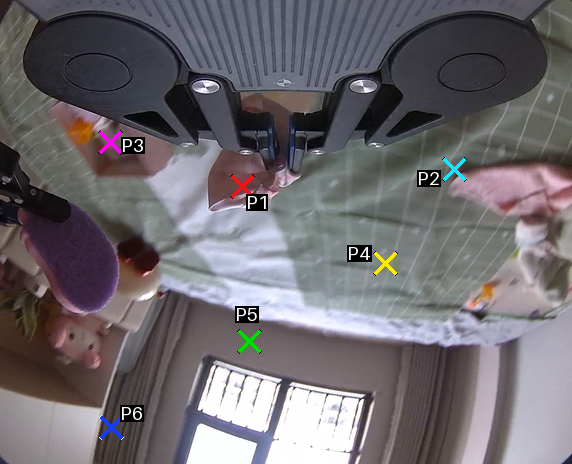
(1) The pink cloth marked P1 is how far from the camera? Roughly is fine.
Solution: 15 centimetres
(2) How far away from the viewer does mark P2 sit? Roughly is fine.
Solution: 32 centimetres
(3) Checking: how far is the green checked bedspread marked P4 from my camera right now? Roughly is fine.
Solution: 58 centimetres
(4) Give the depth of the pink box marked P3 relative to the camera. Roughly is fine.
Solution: 41 centimetres
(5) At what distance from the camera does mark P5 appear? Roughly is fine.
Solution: 200 centimetres
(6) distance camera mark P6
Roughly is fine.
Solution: 141 centimetres
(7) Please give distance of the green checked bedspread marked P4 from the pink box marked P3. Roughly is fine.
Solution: 63 centimetres
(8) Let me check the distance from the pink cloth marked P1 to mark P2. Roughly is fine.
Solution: 32 centimetres
